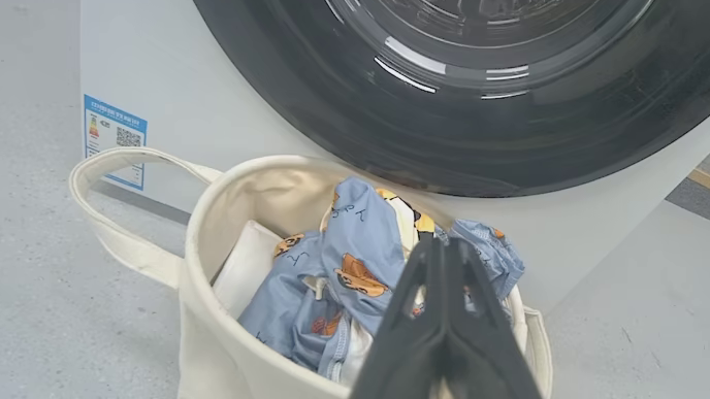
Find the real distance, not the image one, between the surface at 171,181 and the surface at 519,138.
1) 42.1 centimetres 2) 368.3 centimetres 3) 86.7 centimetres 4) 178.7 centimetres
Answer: 1
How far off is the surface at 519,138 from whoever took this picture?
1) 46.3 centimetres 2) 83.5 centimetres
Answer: 1
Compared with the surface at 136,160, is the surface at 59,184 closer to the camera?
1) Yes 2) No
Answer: 2
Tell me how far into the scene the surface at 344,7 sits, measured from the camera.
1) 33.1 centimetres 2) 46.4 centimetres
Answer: 2
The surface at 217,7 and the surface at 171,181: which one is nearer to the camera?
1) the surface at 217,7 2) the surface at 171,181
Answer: 1
